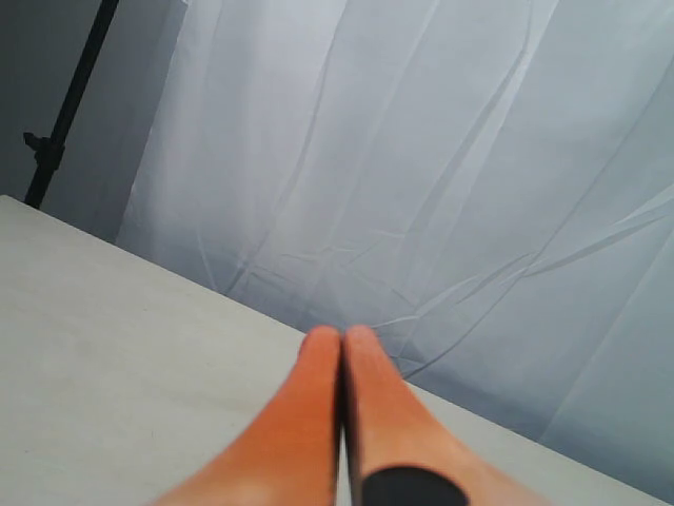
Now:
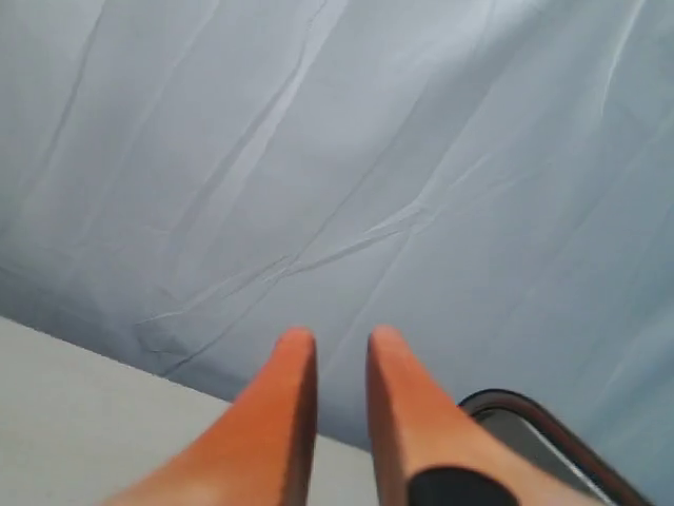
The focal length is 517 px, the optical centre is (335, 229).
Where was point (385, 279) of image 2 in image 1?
[645, 278]
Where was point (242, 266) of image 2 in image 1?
[476, 267]
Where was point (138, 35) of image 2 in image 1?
[371, 47]
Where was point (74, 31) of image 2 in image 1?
[317, 54]
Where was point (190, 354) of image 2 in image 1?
[426, 361]
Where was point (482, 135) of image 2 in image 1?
out of view
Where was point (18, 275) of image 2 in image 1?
[274, 282]
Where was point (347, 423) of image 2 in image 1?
[606, 450]
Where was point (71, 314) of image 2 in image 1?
[317, 319]
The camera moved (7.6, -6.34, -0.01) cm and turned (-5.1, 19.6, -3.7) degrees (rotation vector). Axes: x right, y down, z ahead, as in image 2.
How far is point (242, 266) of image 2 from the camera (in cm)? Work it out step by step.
Match in image 1: (476, 267)
Lens distortion: small
Corrected for the turn = (476, 267) rotated by (5.1, -19.6, 3.7) degrees = (294, 223)
Shift in x = 294 - 242 = 52 px
Pixels from centre = 294 - 335 = -41 px
Depth = (focal length · move right - pixels from centre · move ahead) / shift = (517 · 7.6 - (-41) · (-0.01)) / 52 = (3929.2 - 0.41) / 52 = 3928.79 / 52 = 75.6 cm
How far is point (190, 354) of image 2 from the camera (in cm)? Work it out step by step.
Match in image 1: (426, 361)
Lens distortion: small
Corrected for the turn = (426, 361) rotated by (5.1, -19.6, 3.7) degrees = (240, 312)
Shift in x = 240 - 190 = 50 px
Pixels from centre = 240 - 335 = -95 px
Depth = (focal length · move right - pixels from centre · move ahead) / shift = (517 · 7.6 - (-95) · (-0.01)) / 50 = (3929.2 - 0.95) / 50 = 3928.25 / 50 = 78.6 cm
